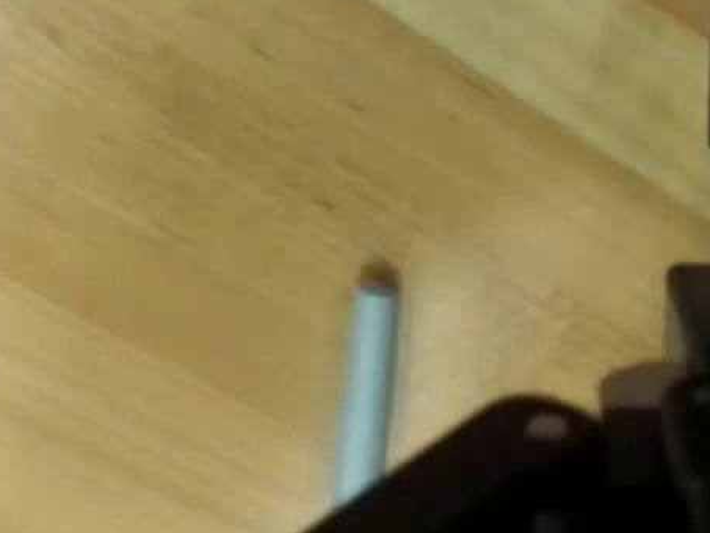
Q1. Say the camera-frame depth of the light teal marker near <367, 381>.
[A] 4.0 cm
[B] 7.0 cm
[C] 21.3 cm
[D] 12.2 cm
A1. C

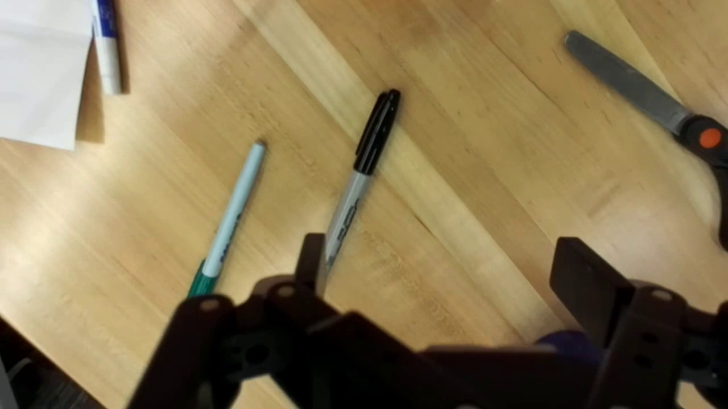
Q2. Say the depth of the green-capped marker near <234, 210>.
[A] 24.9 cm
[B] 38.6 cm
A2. A

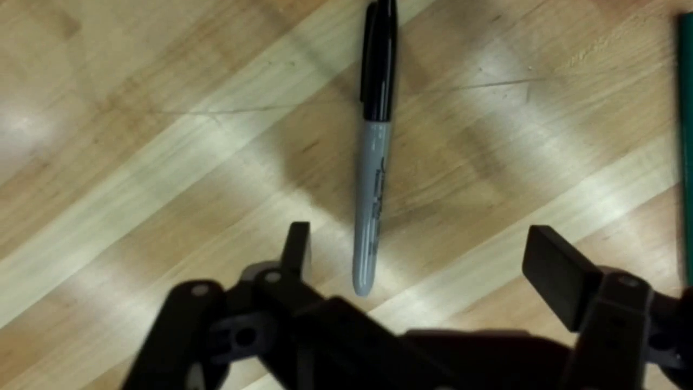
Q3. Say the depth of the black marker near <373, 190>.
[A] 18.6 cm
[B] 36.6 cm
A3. A

